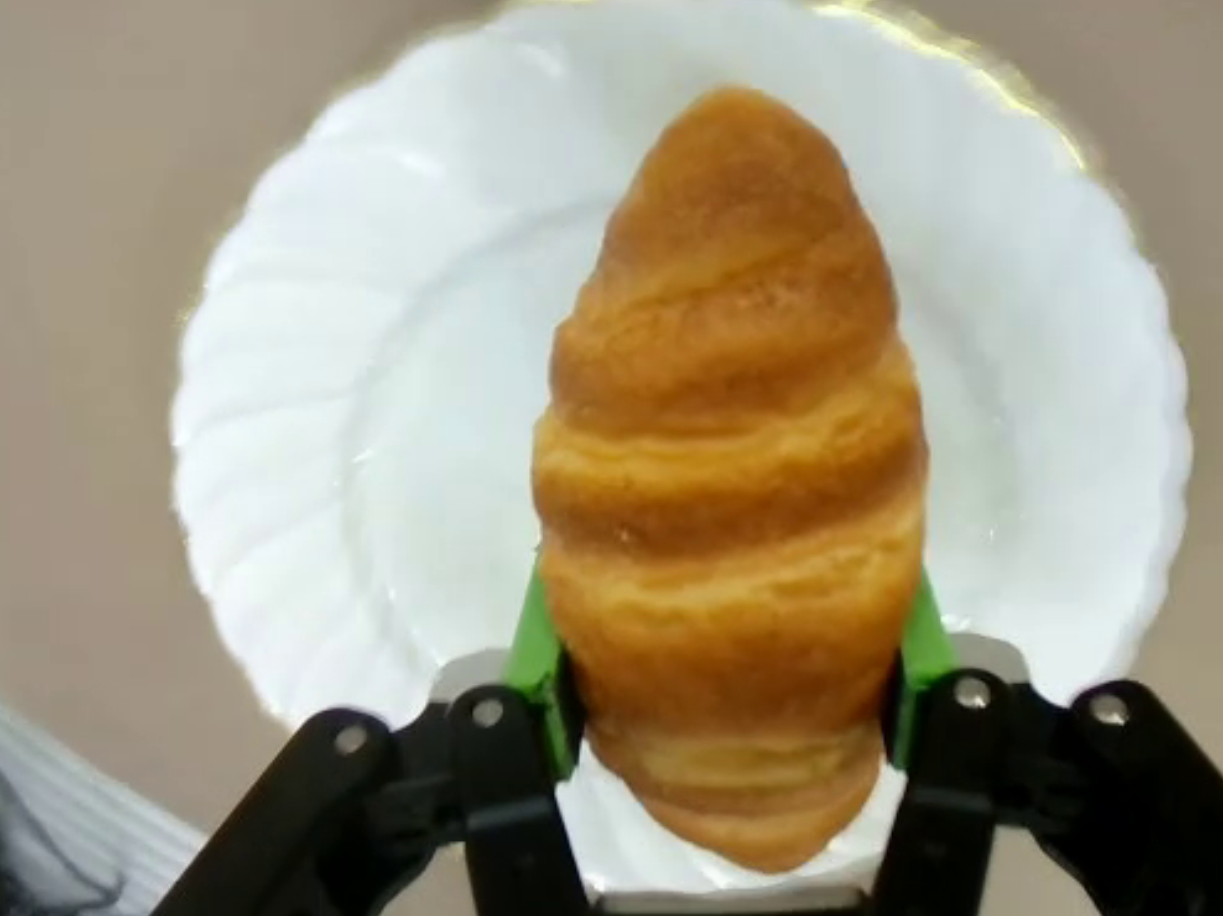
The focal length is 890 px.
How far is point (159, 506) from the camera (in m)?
0.194
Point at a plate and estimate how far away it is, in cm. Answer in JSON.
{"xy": [337, 451], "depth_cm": 17.8}
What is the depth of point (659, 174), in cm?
11.1
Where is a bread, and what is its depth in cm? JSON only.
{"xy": [731, 479], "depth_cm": 10.3}
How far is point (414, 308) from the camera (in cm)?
16.8
